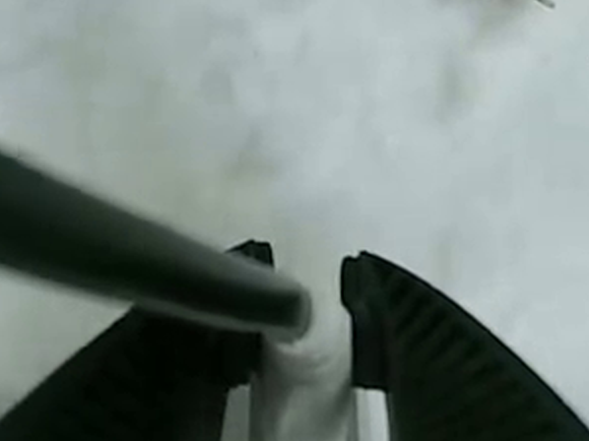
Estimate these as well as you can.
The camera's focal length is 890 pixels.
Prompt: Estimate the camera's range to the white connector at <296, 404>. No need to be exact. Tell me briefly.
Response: Roughly 123 millimetres.

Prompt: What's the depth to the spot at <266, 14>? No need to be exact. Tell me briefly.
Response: Close to 202 millimetres.

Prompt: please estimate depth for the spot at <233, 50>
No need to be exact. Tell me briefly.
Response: Roughly 201 millimetres from the viewpoint.

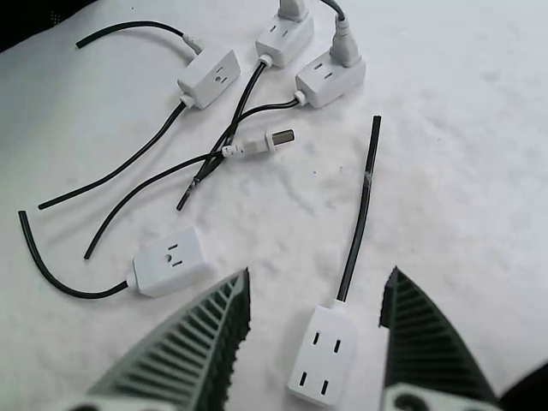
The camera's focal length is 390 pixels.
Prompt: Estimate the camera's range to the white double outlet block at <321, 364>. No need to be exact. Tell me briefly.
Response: Roughly 201 millimetres.

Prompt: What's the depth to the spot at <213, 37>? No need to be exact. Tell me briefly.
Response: Close to 292 millimetres.

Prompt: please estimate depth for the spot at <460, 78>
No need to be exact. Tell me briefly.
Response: Roughly 242 millimetres from the viewpoint.

